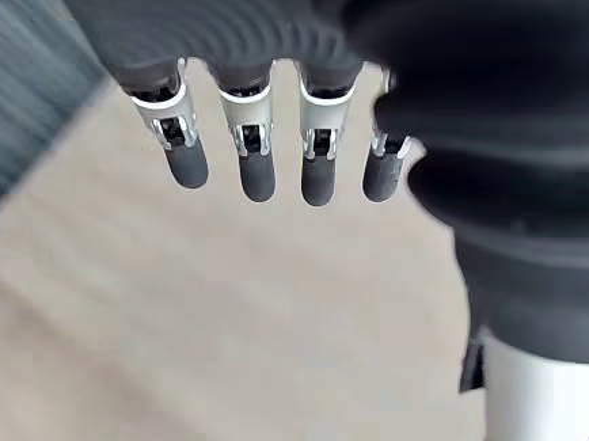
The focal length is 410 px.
### Do you think the point at (523, 209) or the point at (0, 29) is closer to the camera?
(A) the point at (523, 209) (B) the point at (0, 29)
A

### I'm wondering how far the point at (68, 133) is from the point at (0, 29).
(A) 8cm (B) 36cm (C) 75cm (D) 17cm
D

### Work out which of the point at (68, 133) and the point at (342, 296) is closer to the camera.
(A) the point at (68, 133) (B) the point at (342, 296)
B

### What is the depth value of the point at (239, 128)?
(A) 16cm (B) 9cm (C) 29cm (D) 5cm
A

### What's the 3D distance the point at (80, 135) to the point at (316, 202)?
(A) 189cm (B) 68cm (C) 113cm
B

